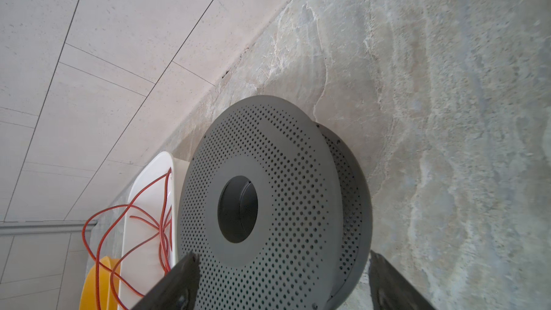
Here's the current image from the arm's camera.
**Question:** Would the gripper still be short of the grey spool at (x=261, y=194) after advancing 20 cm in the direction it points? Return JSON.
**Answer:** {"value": false}

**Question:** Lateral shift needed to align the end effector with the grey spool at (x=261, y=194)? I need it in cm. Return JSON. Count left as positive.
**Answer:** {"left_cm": 1.5}

